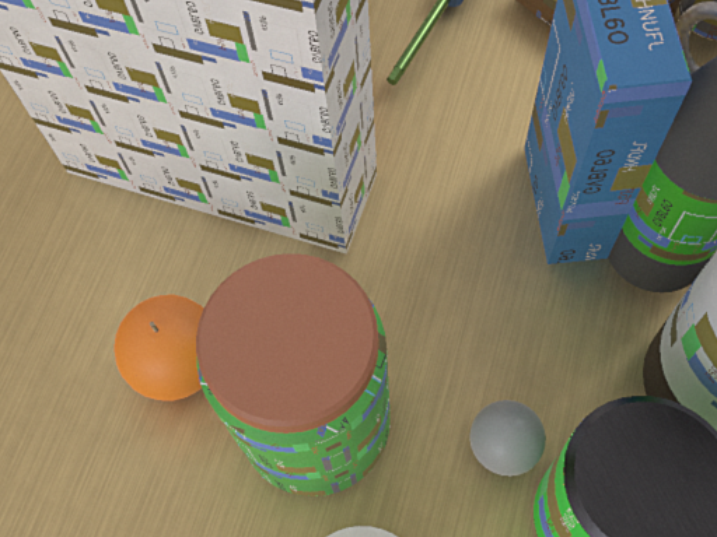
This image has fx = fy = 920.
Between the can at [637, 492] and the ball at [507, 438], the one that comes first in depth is the can.
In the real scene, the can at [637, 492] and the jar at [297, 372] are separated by 15.2 cm, point to point.
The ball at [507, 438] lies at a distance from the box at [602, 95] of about 18.2 cm.
